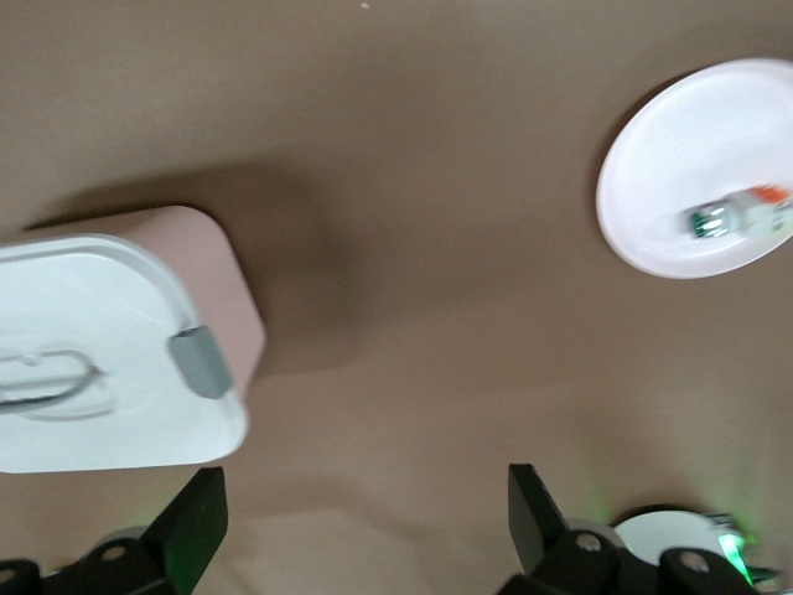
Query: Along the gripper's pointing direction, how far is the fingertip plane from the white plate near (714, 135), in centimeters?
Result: 25.3 cm
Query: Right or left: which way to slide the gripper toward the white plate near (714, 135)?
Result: right
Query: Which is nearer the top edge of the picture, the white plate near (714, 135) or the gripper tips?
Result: the white plate near (714, 135)
